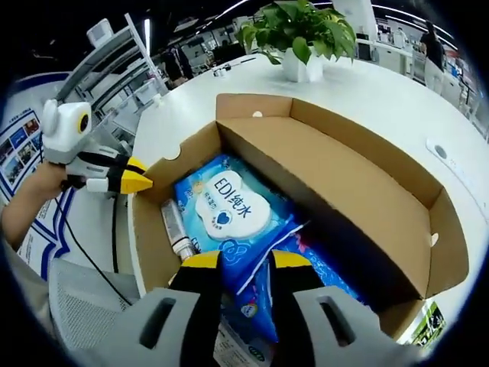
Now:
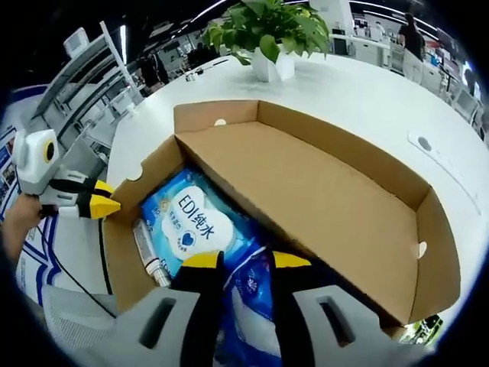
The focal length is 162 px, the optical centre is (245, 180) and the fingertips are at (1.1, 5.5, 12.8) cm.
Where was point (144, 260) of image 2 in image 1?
[171, 238]
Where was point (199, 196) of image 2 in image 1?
[236, 180]
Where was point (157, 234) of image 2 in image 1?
[189, 214]
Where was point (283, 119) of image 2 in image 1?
[315, 117]
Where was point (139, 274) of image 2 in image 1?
[165, 252]
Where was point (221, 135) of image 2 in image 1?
[260, 125]
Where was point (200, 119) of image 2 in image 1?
[240, 109]
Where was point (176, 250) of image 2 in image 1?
[210, 228]
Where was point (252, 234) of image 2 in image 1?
[289, 215]
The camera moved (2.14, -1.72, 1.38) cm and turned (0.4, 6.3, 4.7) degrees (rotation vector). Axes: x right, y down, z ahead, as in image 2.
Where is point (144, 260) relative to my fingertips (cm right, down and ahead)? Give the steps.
In image 1: (171, 238)
Lens distortion: too large to triangulate
Depth ~ 15.9 cm
Right of the camera ~ -13.0 cm
Down from the camera ~ 10.2 cm
From the fingertips = (right, down, depth) - fingertips = (-13.0, 10.2, 15.9) - (1.1, 5.5, 12.8) = (-14.1, 4.7, 3.1) cm
Between the fingers? no
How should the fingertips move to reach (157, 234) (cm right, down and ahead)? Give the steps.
In image 1: (189, 214)
Lens distortion: too large to triangulate
Depth ~ 17.8 cm
Right of the camera ~ -11.3 cm
Down from the camera ~ 6.9 cm
From the fingertips = (right, down, depth) - fingertips = (-11.3, 6.9, 17.8) - (1.1, 5.5, 12.8) = (-12.4, 1.4, 5.0) cm
Between the fingers? no
